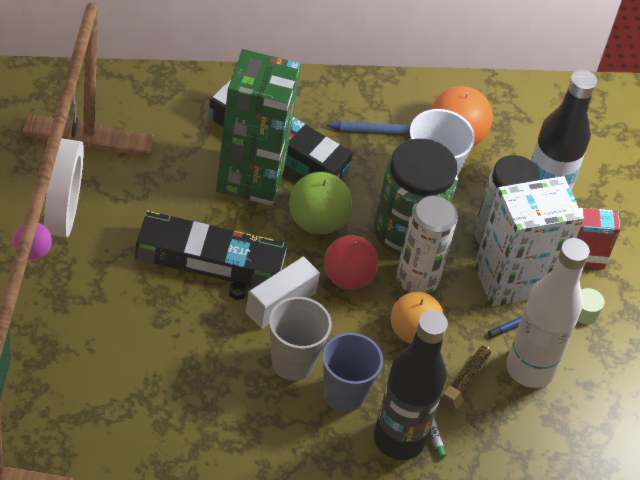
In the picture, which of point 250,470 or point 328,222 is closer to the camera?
point 250,470

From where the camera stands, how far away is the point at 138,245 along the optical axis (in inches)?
84.87

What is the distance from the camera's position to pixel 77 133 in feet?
7.449

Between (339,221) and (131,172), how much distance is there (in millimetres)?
270

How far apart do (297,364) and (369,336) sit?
4.85 inches

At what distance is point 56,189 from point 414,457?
0.500 m

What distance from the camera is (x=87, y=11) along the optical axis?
208.3 cm

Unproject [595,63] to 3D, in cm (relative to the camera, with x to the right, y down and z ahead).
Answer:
(41.0, -26.3, 272.1)

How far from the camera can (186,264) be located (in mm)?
2166

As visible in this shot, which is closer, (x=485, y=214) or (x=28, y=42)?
(x=485, y=214)

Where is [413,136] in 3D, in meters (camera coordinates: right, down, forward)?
(0.115, -0.127, 2.250)

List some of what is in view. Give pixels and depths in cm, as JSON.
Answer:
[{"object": "cup", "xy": [350, 370], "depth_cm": 209.9}, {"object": "box", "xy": [208, 249], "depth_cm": 215.7}]

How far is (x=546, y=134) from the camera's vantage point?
218.5 cm

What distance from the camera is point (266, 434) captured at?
2055 millimetres

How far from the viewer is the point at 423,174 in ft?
7.007

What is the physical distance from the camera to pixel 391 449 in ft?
6.698

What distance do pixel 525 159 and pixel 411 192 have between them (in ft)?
0.496
